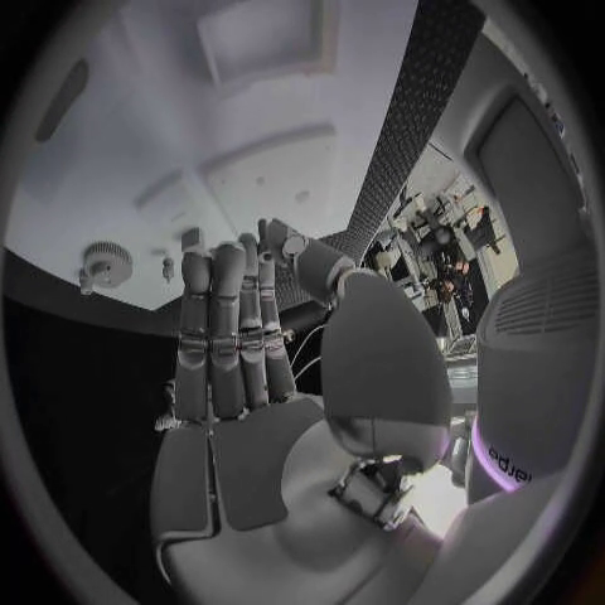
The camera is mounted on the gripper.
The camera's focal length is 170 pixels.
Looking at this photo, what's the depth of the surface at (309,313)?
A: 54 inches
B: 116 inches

A

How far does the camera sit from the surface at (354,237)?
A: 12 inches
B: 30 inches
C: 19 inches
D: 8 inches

A

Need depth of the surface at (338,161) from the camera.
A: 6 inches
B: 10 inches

A

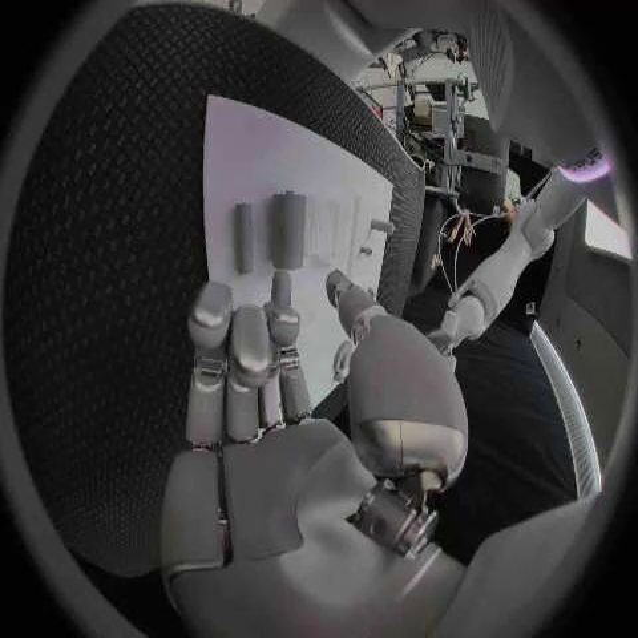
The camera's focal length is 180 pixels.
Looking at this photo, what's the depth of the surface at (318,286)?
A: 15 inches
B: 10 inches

B

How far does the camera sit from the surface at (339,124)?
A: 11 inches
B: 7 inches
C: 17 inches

B

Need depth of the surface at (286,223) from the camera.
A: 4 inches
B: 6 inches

B

